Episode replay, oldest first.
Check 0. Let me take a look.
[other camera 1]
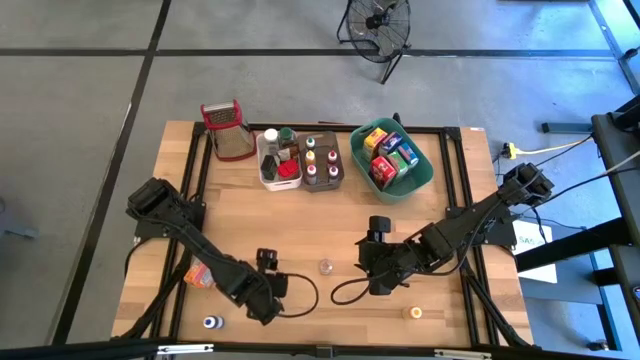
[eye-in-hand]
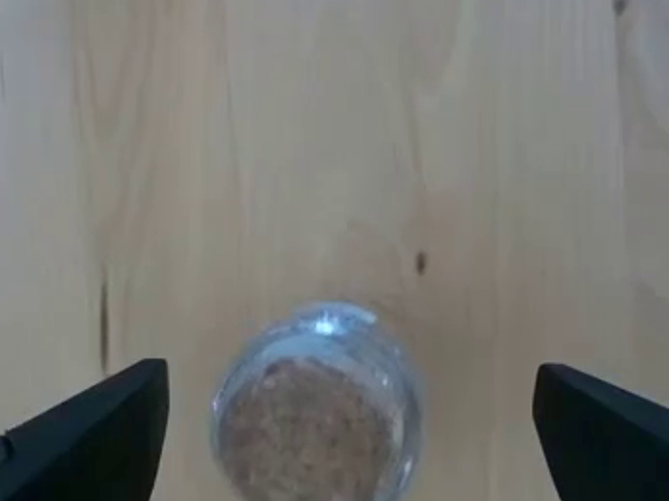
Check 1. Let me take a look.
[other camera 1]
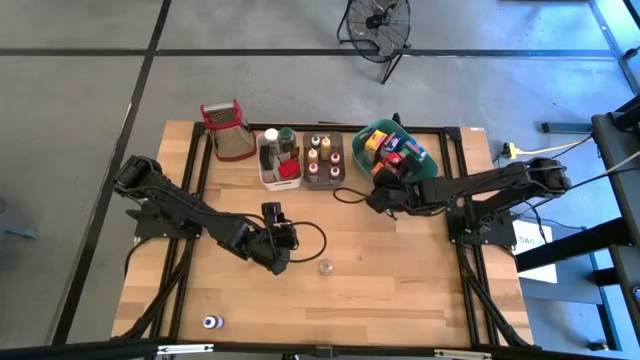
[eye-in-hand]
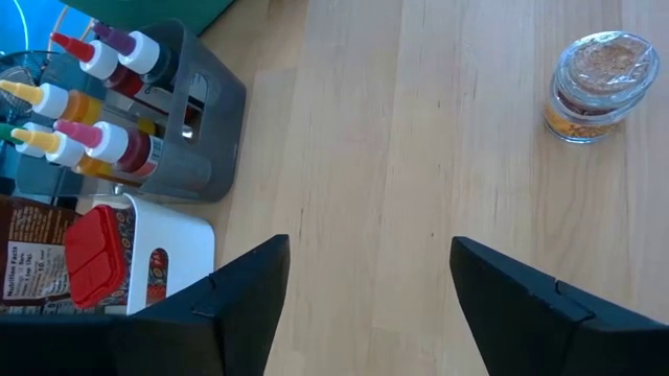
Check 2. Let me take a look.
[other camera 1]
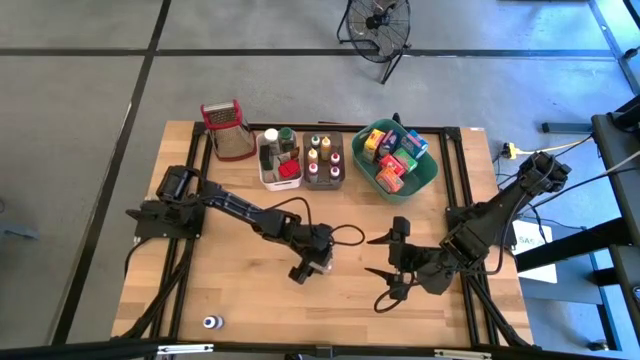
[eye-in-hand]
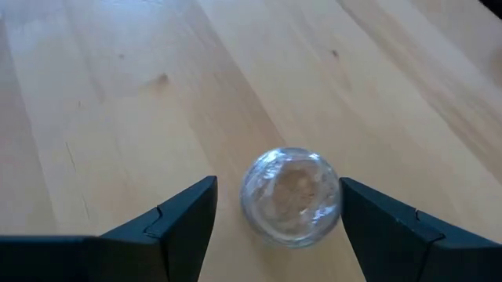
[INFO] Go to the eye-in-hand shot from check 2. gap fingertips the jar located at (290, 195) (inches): 0.7
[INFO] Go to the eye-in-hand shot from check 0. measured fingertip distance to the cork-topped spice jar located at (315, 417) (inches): 0.4
